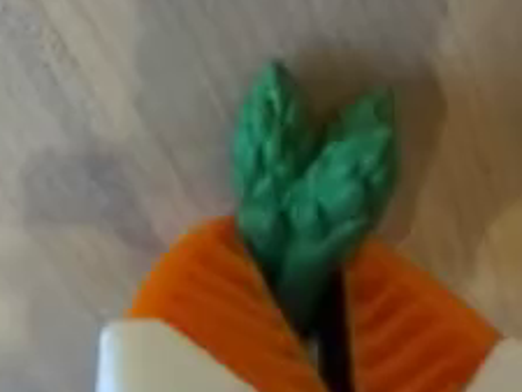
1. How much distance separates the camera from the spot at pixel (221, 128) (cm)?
Depth: 17.6 centimeters.
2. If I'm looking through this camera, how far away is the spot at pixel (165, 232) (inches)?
It's about 7.3 inches away.
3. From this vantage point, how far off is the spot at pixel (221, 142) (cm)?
17.8 centimeters.
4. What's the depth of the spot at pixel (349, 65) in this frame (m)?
It's about 0.175 meters away.
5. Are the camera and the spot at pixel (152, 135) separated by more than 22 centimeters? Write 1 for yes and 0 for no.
0
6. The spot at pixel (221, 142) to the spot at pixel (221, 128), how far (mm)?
About 3 millimeters.
